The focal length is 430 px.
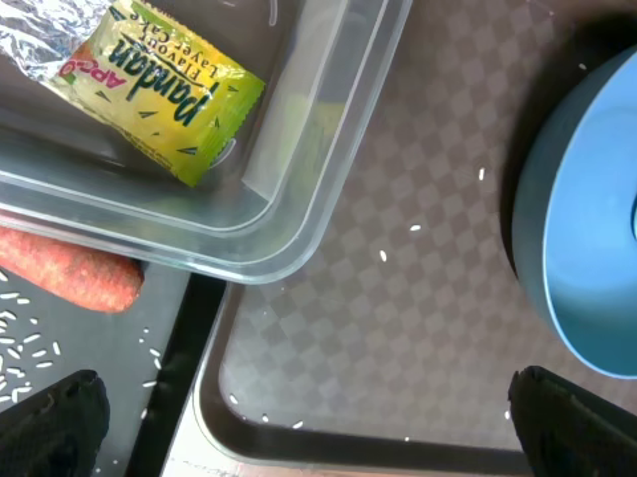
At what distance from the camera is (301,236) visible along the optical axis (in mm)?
126

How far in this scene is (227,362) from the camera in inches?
9.03

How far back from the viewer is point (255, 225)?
0.14 metres

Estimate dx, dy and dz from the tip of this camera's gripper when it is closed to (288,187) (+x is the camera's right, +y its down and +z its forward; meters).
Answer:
(-0.006, -0.050, 0.045)

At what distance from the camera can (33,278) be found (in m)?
0.17

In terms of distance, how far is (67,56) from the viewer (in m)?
0.16

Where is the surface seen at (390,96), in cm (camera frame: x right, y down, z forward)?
(3.7, -7.3, 22.2)

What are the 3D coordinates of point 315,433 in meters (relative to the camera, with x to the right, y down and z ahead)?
(-0.002, 0.118, 0.258)

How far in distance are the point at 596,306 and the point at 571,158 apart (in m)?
0.11

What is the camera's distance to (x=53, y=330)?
0.645 feet

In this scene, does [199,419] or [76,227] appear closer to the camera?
[76,227]

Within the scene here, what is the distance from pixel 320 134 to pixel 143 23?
0.321 ft

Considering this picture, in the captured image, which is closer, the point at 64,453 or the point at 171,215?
the point at 64,453

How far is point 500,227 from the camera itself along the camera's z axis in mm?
264

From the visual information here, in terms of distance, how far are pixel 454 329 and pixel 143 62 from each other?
22.5cm

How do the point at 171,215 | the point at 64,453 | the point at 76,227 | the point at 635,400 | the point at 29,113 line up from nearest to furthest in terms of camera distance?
the point at 64,453
the point at 76,227
the point at 171,215
the point at 29,113
the point at 635,400

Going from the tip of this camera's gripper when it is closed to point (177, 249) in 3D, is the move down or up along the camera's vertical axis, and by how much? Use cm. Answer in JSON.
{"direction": "up", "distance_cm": 3.1}

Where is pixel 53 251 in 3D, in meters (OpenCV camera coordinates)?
(-0.104, 0.005, 0.165)

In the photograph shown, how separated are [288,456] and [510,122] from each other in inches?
8.98

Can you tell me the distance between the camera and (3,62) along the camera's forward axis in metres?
0.17

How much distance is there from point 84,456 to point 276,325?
0.482 feet

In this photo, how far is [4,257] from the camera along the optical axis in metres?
0.16

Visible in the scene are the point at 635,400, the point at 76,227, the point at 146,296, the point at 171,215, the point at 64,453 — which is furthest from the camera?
the point at 635,400

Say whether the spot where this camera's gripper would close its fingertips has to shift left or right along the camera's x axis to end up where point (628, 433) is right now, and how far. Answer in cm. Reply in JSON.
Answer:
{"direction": "right", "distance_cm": 5.0}

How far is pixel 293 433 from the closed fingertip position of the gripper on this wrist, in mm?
177

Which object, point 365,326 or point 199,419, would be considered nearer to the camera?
point 199,419

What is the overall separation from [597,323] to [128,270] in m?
0.30
